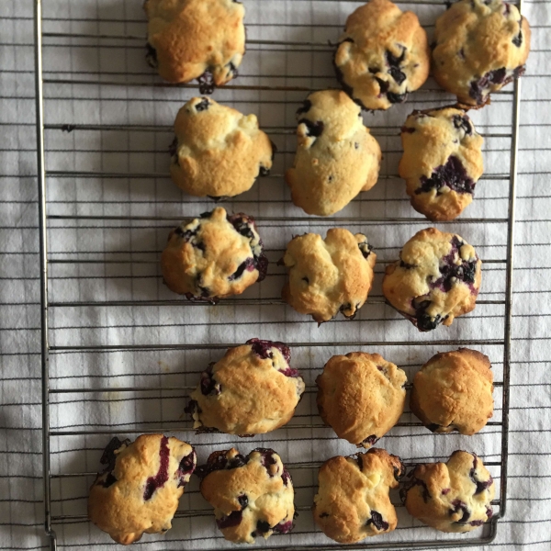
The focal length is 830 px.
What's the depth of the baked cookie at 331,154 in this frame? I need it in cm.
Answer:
approx. 45.9 cm
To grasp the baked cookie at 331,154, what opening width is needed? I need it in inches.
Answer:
approx. 1.8 in
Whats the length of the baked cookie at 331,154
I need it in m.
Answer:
approx. 0.070 m
